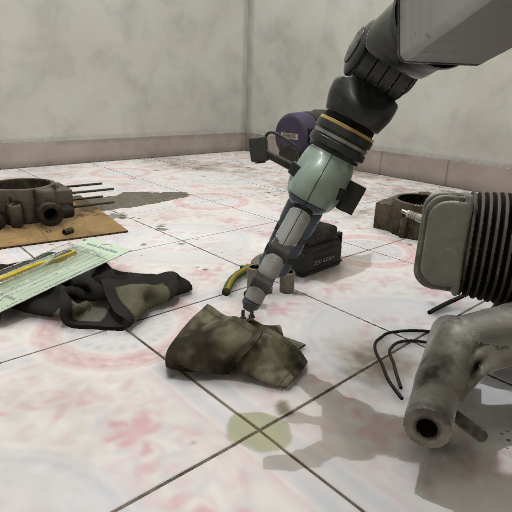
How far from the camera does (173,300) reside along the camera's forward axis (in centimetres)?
82.1

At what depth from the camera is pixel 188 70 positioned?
2.365 meters

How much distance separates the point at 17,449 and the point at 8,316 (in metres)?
0.318

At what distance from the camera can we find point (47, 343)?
67.5cm

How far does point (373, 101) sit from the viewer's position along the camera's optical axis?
0.455m

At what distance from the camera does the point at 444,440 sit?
0.426 m

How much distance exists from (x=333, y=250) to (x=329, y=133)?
527 millimetres

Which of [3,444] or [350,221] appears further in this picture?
[350,221]

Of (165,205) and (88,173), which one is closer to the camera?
(165,205)

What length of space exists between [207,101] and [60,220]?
148.4cm

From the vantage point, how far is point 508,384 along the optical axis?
617mm

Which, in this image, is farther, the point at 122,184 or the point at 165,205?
the point at 122,184

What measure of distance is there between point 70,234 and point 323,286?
0.612 metres

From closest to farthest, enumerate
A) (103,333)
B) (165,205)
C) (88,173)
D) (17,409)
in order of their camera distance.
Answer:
1. (17,409)
2. (103,333)
3. (165,205)
4. (88,173)

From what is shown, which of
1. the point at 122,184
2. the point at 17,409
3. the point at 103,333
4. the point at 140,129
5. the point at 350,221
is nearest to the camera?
the point at 17,409

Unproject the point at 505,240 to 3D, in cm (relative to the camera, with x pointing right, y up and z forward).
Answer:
(30.2, 1.9, 59.3)

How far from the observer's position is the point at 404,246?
45.07 inches

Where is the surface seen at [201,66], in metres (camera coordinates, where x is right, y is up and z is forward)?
(-0.268, 0.931, 2.406)

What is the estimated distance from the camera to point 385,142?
2.050 meters

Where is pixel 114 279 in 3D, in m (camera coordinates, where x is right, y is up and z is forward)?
(-0.230, -0.038, 0.795)

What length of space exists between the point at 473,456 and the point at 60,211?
1.028 m

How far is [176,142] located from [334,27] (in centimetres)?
89.9

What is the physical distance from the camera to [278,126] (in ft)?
2.887
